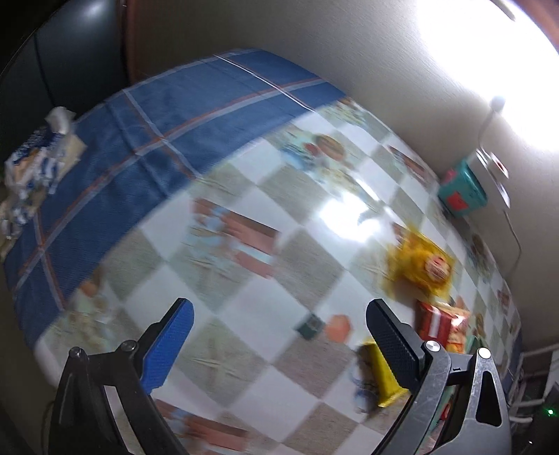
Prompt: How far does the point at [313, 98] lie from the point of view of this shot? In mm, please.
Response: Around 329 mm

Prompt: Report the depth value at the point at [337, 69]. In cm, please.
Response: Around 34.0 cm

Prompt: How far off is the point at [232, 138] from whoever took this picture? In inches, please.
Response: Around 9.7 in

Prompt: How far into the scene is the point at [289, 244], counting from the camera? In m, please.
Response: Around 0.215 m

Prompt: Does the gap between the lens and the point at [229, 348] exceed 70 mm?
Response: Yes

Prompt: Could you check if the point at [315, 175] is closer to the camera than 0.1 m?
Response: No

